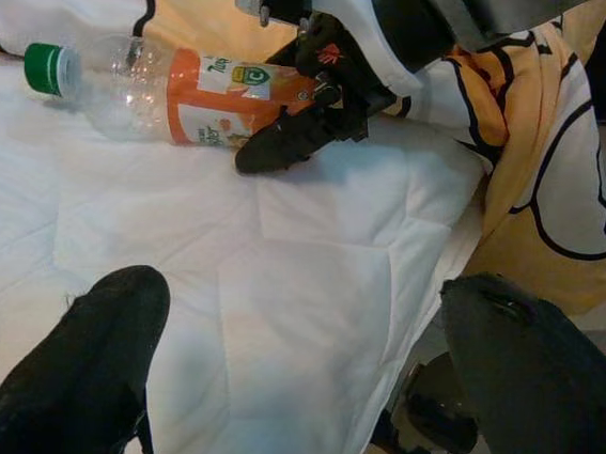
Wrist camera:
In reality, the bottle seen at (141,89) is two inches wide.
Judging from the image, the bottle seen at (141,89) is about seven inches long.
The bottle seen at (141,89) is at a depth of eleven inches.
